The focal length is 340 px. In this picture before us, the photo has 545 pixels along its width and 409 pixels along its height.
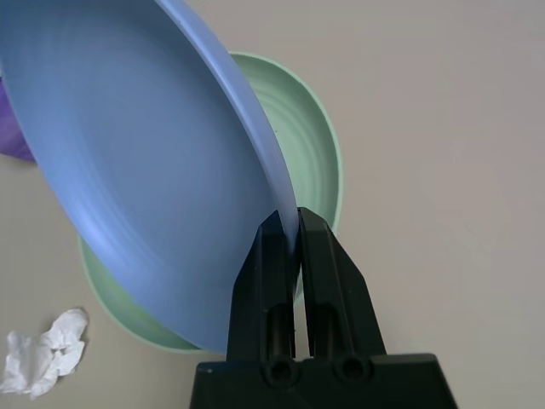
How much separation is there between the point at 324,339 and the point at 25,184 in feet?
1.053

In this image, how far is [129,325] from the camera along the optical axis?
21.3 centimetres

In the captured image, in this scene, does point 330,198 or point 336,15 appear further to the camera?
point 336,15

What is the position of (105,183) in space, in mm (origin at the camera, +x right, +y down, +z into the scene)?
(-94, -11, 192)

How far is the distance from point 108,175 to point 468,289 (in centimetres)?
20.8

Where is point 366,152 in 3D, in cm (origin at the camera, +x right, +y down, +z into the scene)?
(6.1, -3.2, 20.9)

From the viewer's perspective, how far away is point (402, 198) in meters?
0.197

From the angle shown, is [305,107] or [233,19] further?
[233,19]

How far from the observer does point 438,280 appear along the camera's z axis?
183 mm

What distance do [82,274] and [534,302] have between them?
0.959ft

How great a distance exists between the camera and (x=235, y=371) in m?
0.063

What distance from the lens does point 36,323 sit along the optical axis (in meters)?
0.259

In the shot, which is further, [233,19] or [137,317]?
[233,19]

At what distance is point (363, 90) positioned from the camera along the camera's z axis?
218 mm

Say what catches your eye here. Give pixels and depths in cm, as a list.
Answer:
- green plate [312, 145]: 20.9 cm

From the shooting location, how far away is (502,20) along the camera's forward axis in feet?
0.651

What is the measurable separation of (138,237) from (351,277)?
0.481ft

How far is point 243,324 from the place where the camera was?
0.081m
